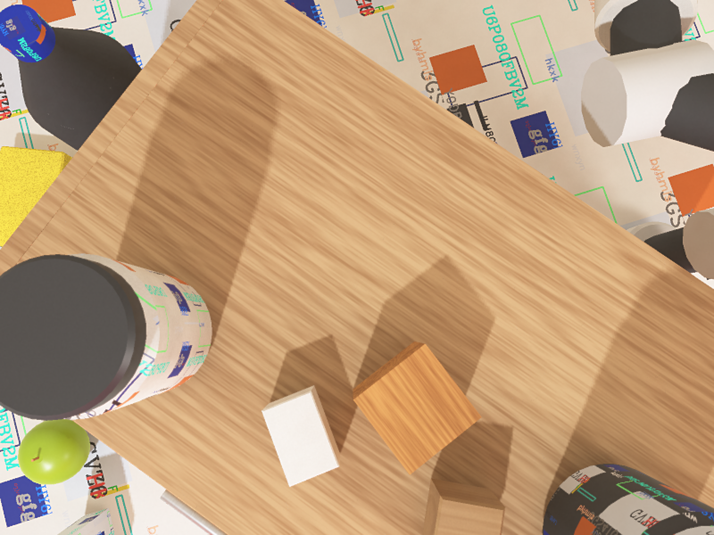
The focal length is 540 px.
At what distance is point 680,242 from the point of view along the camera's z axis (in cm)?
52.7

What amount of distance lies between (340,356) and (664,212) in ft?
1.71

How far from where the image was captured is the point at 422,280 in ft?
1.02

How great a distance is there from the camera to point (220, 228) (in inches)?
12.33

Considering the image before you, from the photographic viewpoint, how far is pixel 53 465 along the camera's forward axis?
545 mm

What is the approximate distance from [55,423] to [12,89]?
40.2 cm

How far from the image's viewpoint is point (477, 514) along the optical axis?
26.6cm

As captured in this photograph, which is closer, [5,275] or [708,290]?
[5,275]

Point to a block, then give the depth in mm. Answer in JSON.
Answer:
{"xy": [415, 406], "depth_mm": 260}

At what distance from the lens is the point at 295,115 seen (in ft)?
1.05

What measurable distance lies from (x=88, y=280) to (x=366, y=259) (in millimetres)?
155

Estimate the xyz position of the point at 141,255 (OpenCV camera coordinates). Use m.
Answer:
(-0.125, -0.007, 0.311)

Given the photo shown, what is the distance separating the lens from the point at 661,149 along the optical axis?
0.65 m

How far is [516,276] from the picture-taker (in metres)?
0.31

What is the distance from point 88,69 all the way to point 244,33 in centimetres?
12.8

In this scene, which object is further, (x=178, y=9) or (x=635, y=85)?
(x=178, y=9)

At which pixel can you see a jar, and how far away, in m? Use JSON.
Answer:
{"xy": [95, 335], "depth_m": 0.197}

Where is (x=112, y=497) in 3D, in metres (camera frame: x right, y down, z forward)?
(-0.274, 0.257, 0.599)
